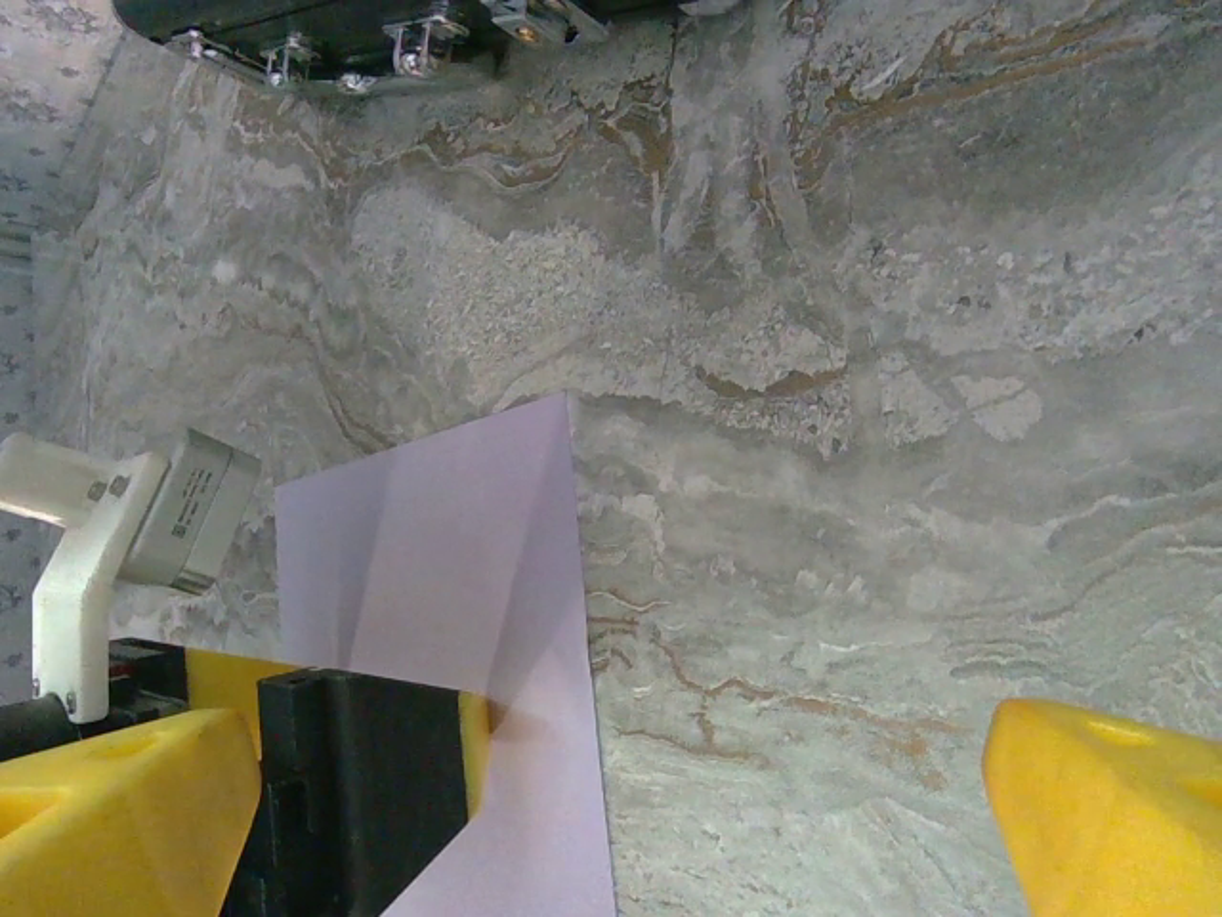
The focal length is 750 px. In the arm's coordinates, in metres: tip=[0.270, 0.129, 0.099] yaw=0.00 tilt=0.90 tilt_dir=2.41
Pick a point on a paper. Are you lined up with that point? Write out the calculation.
Paper: pixel (430, 553)
Where the gripper would land if lowered vertically: (897, 657)
Gap right in the image ≈ -0.164 m
Gap up in the image ≈ 0.022 m
Image right, in the arm's axes = (cos(yaw), sin(yaw)) = (cos(0.00), sin(0.00)) = (1.000, 0.000)
Image up, in the arm's axes = (-sin(yaw), cos(yaw)) = (0.000, 1.000)
Move = gap right · image right + gap up · image up = -0.164 · (1.000, 0.000) + 0.022 · (0.000, 1.000) = (-0.164, 0.022) m
Goal = tip + move = (0.270, 0.129) + (-0.164, 0.022) = (0.106, 0.151) m
Length of the move = √((-0.164)² + 0.022²) = 0.165 m
Lined up (within 0.02 m)? 0.165 ≥ 0.02, so no
